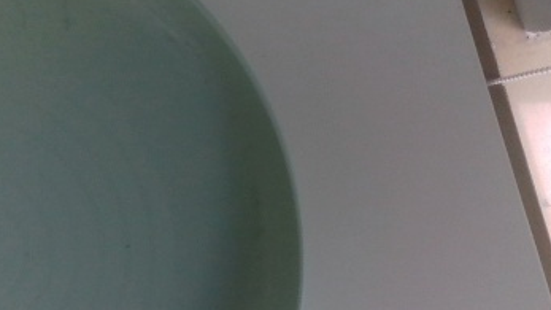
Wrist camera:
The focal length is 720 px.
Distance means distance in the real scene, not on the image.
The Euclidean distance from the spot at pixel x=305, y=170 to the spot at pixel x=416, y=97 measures 36 millimeters.
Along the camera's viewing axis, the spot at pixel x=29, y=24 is 192 millimeters out.
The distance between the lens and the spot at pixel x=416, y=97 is 197 millimeters.
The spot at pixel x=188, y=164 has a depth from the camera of 192 millimeters.
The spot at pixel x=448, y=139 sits 197 millimeters from the camera.
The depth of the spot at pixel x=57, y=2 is 192 millimeters.
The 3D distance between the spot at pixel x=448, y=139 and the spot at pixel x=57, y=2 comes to 111 millimeters.
